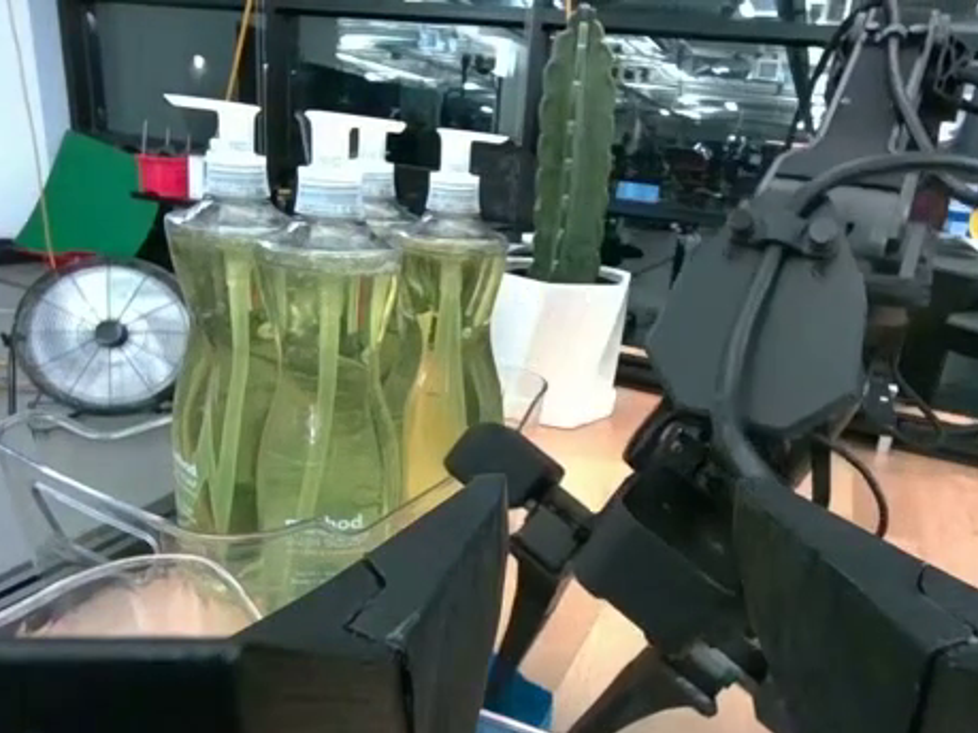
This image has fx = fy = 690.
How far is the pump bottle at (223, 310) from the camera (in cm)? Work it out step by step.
Real span ≈ 20.8 cm
Edges: (220, 531), (227, 103)
Apparent span = √((227 − 220)² + (531 − 103)²) = 428 px
Depth = focal length × real span ÷ apparent span = 690 × 20.8 ÷ 428 = 33.5 cm
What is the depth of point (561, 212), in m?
0.631
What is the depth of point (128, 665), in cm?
3.6
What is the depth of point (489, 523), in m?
0.090
